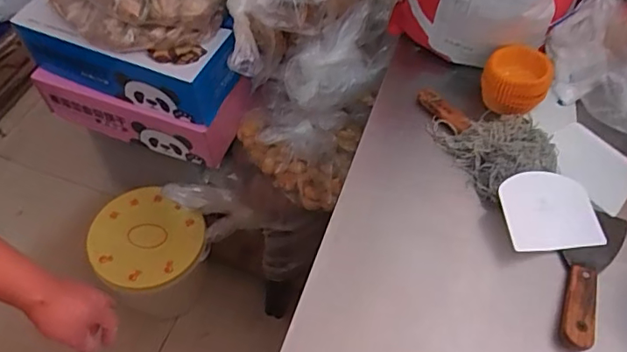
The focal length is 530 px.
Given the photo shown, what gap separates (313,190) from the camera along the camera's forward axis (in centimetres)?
101.2

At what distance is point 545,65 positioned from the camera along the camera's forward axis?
66.4 centimetres

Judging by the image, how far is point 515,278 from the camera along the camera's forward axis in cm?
60.3

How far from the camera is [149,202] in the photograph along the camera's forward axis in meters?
1.25

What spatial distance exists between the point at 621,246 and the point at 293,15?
55.8 cm

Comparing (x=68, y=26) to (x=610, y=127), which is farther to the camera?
(x=68, y=26)

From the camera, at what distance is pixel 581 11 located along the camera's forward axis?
68.1cm

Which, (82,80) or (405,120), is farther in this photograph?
(82,80)

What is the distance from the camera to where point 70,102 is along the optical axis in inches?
41.61

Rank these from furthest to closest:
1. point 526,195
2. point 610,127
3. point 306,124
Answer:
point 306,124 > point 610,127 > point 526,195

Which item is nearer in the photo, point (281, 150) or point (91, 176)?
point (281, 150)

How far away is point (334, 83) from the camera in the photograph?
905mm

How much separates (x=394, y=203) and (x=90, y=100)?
2.206 ft

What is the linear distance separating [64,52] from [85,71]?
0.05 meters

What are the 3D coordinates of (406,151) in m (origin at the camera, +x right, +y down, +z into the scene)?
(0.122, -0.033, 0.688)

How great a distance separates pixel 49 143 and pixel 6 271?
3.809 ft

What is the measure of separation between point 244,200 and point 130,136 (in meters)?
0.27

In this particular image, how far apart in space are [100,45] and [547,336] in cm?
80.4

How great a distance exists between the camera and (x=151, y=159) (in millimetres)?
1423

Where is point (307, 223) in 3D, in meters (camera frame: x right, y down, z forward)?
(-0.011, 0.092, 1.008)

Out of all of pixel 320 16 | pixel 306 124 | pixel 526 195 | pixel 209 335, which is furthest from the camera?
pixel 209 335

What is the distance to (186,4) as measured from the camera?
2.759 feet

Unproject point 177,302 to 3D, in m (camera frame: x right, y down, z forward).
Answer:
(-0.360, 0.334, 1.387)
